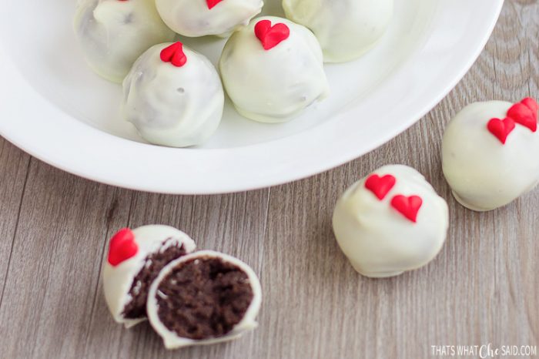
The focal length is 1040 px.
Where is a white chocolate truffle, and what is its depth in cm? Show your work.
Position in the image: (391, 222)
Edges: (340, 246), (440, 197)
Apparent size = sqrt((440 - 340)^2 + (246 - 197)^2) = 111 px
True size ≈ 3.4 cm
Distance from the camera = focal length * true size / apparent size = 1040 * 3.4 / 111 = 31.9 cm
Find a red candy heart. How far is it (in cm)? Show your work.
Position in the image: (122, 246)
Edges: (112, 265), (131, 230)
Apparent size = sqrt((131 - 112)^2 + (265 - 230)^2) = 40 px
True size ≈ 1.2 cm
Distance from the camera = focal length * true size / apparent size = 1040 * 1.2 / 40 = 31.2 cm
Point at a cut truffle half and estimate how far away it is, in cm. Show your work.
Position in the image: (203, 300)
Edges: (148, 314), (259, 285)
Apparent size = sqrt((259 - 148)^2 + (314 - 285)^2) = 115 px
True size ≈ 3.5 cm
Distance from the camera = focal length * true size / apparent size = 1040 * 3.5 / 115 = 31.7 cm
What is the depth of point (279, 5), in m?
0.373
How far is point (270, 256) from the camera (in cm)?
34.2
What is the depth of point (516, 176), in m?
0.332
